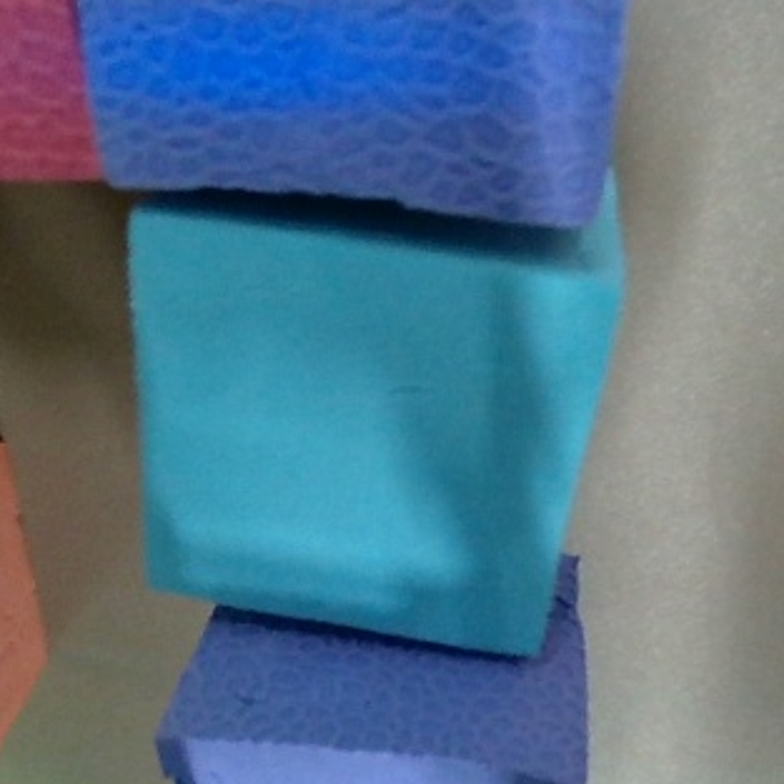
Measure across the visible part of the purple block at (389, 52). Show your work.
Real size ≈ 5.7 cm
Edges: (86, 52), (622, 52)
Apparent size = 622 - 86 = 536 px
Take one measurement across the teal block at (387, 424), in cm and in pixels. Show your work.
Real size ≈ 6.1 cm
Edges: (143, 430), (591, 420)
Apparent size = sqrt((591 - 143)^2 + (430 - 420)^2) = 448 px
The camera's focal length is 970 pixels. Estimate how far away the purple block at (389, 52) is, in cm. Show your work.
Distance from the camera = focal length * real size / apparent size = 970 * 5.7 / 536 = 10.3 cm
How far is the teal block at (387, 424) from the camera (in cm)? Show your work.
Distance from the camera = focal length * real size / apparent size = 970 * 6.1 / 448 = 13.2 cm
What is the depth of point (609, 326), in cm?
11.7
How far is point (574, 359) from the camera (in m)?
0.120
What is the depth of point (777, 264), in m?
0.167
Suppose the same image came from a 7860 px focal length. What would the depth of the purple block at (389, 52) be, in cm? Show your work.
Distance from the camera = focal length * real size / apparent size = 7860 * 5.7 / 536 = 83.6 cm
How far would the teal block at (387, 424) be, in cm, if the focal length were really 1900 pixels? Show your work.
Distance from the camera = focal length * real size / apparent size = 1900 * 6.1 / 448 = 25.9 cm
